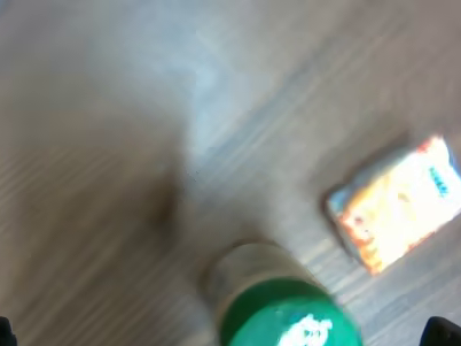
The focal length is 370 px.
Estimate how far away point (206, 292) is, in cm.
23.9
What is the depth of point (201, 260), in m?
0.242
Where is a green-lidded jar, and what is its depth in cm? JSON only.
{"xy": [289, 333], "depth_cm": 16.2}
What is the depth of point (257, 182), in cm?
23.4
